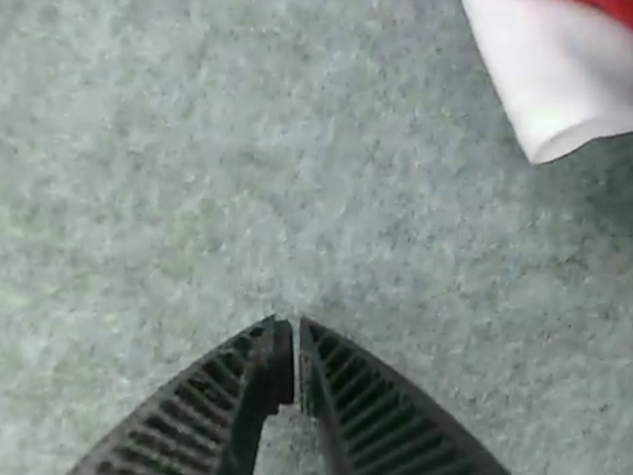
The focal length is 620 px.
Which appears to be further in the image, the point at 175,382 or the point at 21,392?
the point at 21,392

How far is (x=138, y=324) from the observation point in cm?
13.2

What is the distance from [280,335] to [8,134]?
0.07 metres

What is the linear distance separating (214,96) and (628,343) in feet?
0.35

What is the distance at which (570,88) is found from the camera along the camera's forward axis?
0.383ft

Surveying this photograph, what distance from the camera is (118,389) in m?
0.13

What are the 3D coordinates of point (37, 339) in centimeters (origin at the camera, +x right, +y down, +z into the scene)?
(-5.8, 2.1, 13.0)

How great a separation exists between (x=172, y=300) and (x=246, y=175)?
0.03m

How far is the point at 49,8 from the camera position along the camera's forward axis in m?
0.13

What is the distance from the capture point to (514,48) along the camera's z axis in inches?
4.79

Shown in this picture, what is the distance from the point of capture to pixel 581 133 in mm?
118

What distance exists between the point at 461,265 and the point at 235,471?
0.07 metres

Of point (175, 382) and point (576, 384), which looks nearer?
point (175, 382)

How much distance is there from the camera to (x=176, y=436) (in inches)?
3.73

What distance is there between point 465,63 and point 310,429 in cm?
8.8

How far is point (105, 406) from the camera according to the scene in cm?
13.1

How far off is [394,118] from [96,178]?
66mm

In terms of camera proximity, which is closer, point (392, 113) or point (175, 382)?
point (175, 382)

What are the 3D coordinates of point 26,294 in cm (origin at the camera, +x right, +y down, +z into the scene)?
(-6.0, 1.2, 13.1)

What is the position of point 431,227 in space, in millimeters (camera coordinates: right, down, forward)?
(26, -2, 137)

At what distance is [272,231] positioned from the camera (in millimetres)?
135
